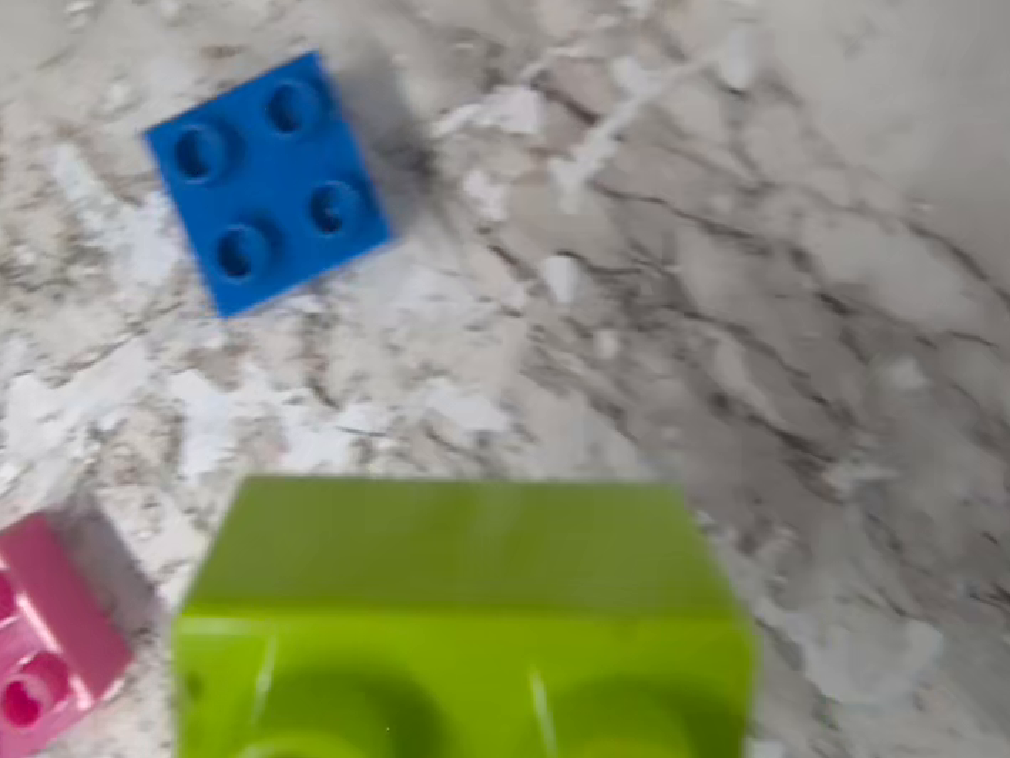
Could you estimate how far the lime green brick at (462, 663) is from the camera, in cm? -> 5.7
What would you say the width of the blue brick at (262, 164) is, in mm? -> 30
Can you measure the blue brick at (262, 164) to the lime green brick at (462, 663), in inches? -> 4.4
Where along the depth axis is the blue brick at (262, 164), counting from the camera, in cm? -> 15.5
